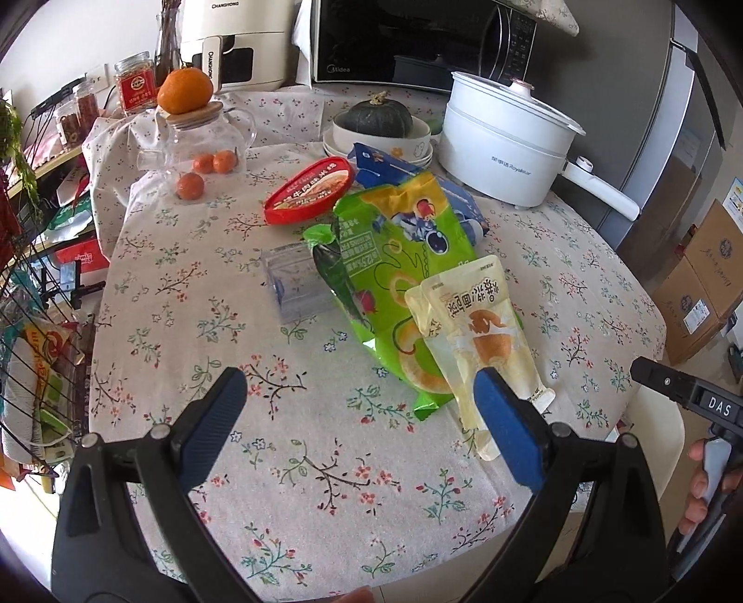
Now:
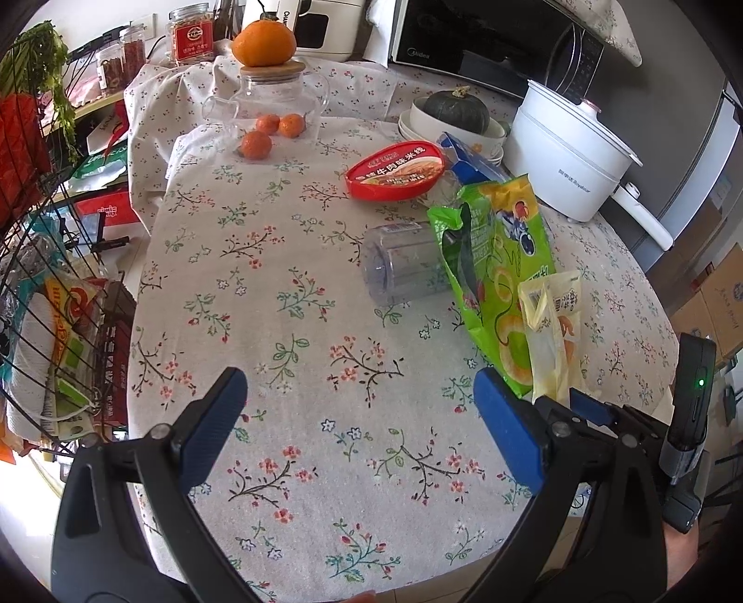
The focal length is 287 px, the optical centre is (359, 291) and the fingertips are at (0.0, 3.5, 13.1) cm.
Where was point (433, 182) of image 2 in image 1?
[339, 196]
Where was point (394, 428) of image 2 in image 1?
[297, 439]
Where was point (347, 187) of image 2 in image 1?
[264, 215]
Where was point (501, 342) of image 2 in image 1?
[402, 352]
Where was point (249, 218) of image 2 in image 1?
[180, 256]
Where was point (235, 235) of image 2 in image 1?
[168, 274]
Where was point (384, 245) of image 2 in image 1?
[270, 267]
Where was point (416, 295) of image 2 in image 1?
[321, 309]
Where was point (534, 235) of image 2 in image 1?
[446, 232]
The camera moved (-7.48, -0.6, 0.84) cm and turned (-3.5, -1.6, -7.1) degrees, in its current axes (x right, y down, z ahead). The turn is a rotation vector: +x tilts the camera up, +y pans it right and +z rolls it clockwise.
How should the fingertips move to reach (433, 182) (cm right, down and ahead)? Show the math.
Same point in image 1: (339, 196)
Lens distortion: too large to triangulate
Depth ≈ 26.7 cm
Right of the camera ≈ 7.5 cm
Down from the camera ≈ -11.0 cm
Offset = (right, down, depth) - fingertips = (7.5, -11.0, 26.7) - (0.0, 3.5, 13.1) = (7.5, -14.5, 13.6) cm
Is that point where the fingertips would close? no
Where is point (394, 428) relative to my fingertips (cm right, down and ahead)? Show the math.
Same point in image 1: (297, 439)
Lens distortion: too large to triangulate
Depth ≈ 17.8 cm
Right of the camera ≈ 2.4 cm
Down from the camera ≈ 9.3 cm
Offset = (right, down, depth) - fingertips = (2.4, 9.3, 17.8) - (0.0, 3.5, 13.1) = (2.4, 5.8, 4.7) cm
Is that point where the fingertips would close? no
